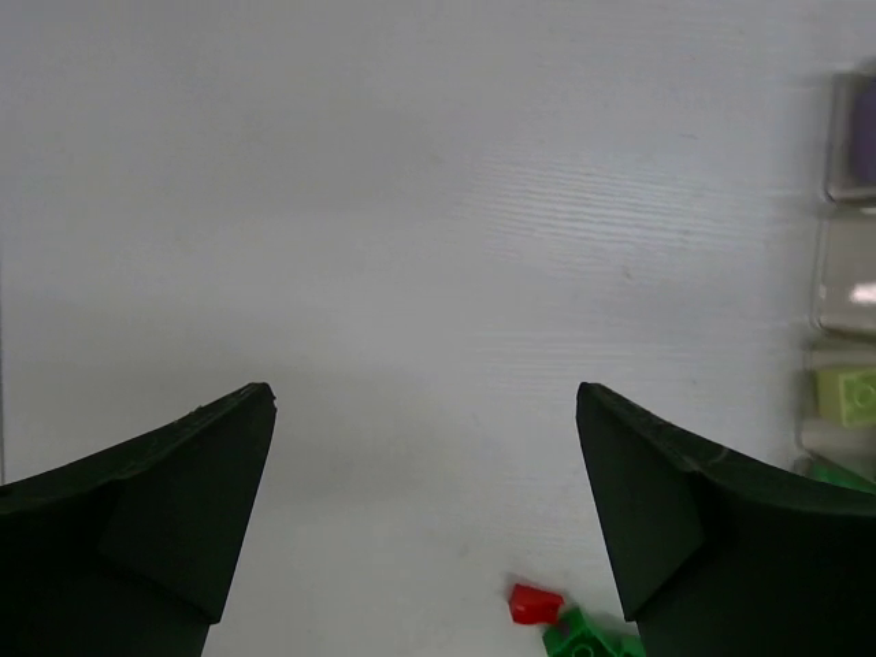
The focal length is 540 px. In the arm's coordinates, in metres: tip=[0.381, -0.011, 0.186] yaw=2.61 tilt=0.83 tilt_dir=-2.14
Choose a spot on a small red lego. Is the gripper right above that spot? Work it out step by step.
Small red lego: at (534, 605)
Spot straight below the gripper: (423, 344)
Error right in the image ≈ 0.068 m
Error up in the image ≈ -0.165 m
Image right, in the arm's axes = (cos(yaw), sin(yaw)) = (cos(2.61), sin(2.61)) = (-0.862, 0.507)
Image up, in the arm's axes = (-sin(yaw), cos(yaw)) = (-0.507, -0.862)
Move = error right · image right + error up · image up = 0.068 · (-0.862, 0.507) + (-0.165) · (-0.507, -0.862) = (0.025, 0.177) m
Goal = tip + move = (0.381, -0.011) + (0.025, 0.177) = (0.406, 0.166) m
Distance to move = √(0.025² + 0.177²) = 0.179 m
Lined up (within 0.02 m)? 0.179 ≥ 0.02, so no
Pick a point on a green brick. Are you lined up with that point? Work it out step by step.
Green brick: at (846, 389)
Spot straight below the gripper: (423, 344)
Error right in the image ≈ 0.250 m
Error up in the image ≈ -0.028 m
Image right, in the arm's axes = (cos(yaw), sin(yaw)) = (cos(2.61), sin(2.61)) = (-0.862, 0.507)
Image up, in the arm's axes = (-sin(yaw), cos(yaw)) = (-0.507, -0.862)
Move = error right · image right + error up · image up = 0.250 · (-0.862, 0.507) + (-0.028) · (-0.507, -0.862) = (-0.201, 0.151) m
Goal = tip + move = (0.381, -0.011) + (-0.201, 0.151) = (0.180, 0.140) m
Distance to move = √((-0.201)² + 0.151²) = 0.251 m
Lined up (within 0.02 m)? 0.251 ≥ 0.02, so no
